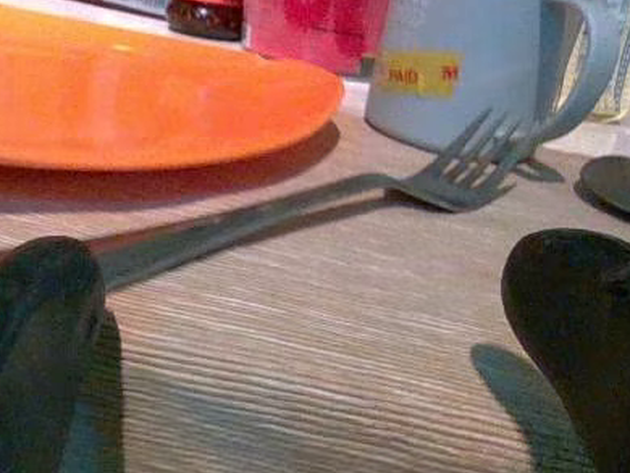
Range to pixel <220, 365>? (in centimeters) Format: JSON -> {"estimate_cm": 10.9}
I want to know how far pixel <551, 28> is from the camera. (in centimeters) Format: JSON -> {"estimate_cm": 24.4}
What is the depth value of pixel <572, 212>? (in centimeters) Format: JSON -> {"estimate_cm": 22.5}
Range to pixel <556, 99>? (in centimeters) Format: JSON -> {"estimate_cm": 26.6}
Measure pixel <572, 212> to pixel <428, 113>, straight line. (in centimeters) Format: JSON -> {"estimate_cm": 6.8}
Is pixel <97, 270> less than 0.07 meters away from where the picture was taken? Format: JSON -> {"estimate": false}
